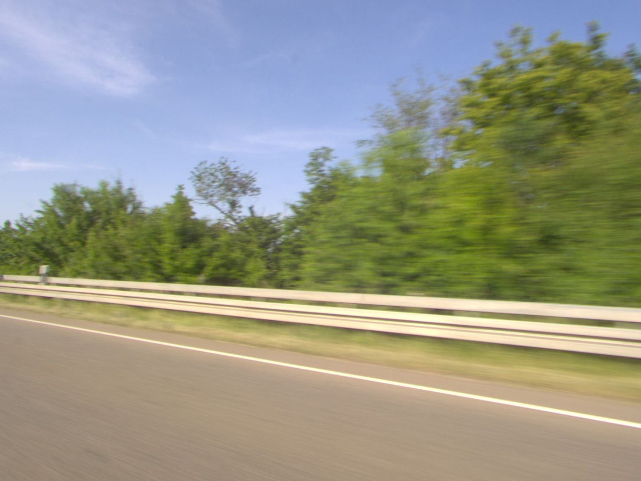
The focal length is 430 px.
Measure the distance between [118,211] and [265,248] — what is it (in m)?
11.8

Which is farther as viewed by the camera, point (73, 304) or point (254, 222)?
point (254, 222)

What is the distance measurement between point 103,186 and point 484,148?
20.1 meters

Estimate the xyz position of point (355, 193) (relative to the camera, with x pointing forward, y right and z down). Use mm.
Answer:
(12607, 1047, -1321)

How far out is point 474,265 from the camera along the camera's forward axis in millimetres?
8546

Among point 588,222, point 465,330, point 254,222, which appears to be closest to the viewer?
point 465,330

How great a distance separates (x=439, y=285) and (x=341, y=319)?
335cm

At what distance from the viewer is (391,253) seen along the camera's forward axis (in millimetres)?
10195

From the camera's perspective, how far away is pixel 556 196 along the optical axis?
9.00 meters

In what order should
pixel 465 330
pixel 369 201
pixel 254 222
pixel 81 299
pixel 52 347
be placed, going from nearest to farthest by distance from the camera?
pixel 465 330 < pixel 52 347 < pixel 369 201 < pixel 81 299 < pixel 254 222

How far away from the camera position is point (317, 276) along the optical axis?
38.2 feet

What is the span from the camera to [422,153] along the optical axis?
1090 cm

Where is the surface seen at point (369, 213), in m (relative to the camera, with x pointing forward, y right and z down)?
(10.95, 1.25, -0.67)

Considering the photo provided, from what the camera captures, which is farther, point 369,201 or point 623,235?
point 369,201

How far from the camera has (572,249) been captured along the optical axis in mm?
8188

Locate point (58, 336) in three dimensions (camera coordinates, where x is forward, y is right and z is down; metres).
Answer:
(8.28, -5.00, 1.77)

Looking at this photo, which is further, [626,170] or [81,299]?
[81,299]

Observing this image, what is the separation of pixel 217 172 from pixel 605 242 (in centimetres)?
2942

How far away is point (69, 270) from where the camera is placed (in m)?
18.2

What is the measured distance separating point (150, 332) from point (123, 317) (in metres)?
1.85

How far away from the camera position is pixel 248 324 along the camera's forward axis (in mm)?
8125

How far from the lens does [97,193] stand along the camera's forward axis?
68.0ft

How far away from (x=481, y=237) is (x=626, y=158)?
10.2ft
